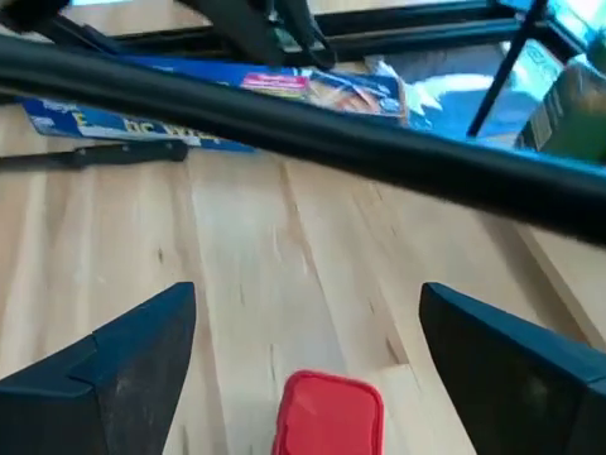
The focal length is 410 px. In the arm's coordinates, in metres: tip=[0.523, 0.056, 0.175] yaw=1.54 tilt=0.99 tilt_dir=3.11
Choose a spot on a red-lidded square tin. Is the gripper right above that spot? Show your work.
Red-lidded square tin: pixel (330, 407)
Spot straight below the gripper: (292, 397)
Gap right in the image ≈ 0.017 m
Gap up in the image ≈ -0.004 m
Image right, in the arm's axes = (cos(yaw), sin(yaw)) = (cos(1.54), sin(1.54)) = (0.031, 1.000)
Image up, in the arm's axes = (-sin(yaw), cos(yaw)) = (-1.000, 0.031)
Move = gap right · image right + gap up · image up = 0.017 · (0.031, 1.000) + (-0.004) · (-1.000, 0.031) = (0.005, 0.017) m
New position = tip + move = (0.523, 0.056) + (0.005, 0.017) = (0.528, 0.073) m
Length of the move = √(0.005² + 0.017²) = 0.018 m
Lined up (within 0.02 m)? 0.018 < 0.02, so yes
